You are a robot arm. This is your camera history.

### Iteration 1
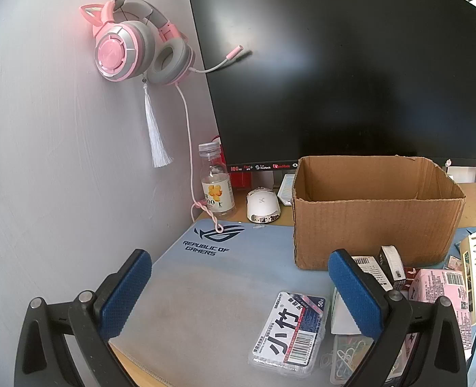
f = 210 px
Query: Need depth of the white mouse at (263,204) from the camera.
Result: ~379 millimeters
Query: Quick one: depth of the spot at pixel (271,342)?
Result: ~142 millimeters
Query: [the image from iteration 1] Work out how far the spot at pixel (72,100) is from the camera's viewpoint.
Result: ~198 millimeters
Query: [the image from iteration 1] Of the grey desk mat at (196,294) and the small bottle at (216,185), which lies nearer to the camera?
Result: the grey desk mat

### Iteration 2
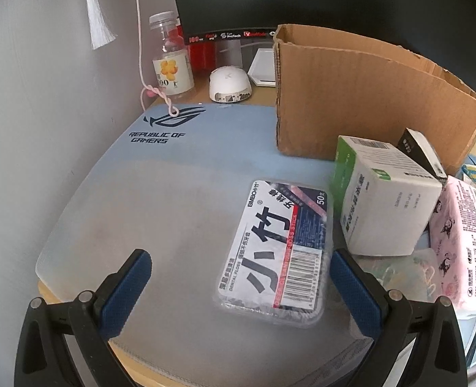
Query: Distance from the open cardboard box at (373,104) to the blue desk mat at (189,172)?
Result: ~166 millimeters
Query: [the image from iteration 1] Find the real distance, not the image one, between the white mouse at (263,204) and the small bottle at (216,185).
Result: ~92 millimeters
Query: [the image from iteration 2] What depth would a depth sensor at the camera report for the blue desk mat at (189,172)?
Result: ~191 millimeters
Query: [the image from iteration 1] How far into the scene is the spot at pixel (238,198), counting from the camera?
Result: ~474 millimeters
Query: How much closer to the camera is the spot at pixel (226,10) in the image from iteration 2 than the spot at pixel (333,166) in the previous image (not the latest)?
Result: 124 millimeters
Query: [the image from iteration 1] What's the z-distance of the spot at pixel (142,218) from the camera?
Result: ~335 millimeters
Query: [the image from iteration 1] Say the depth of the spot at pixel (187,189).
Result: ~424 millimeters
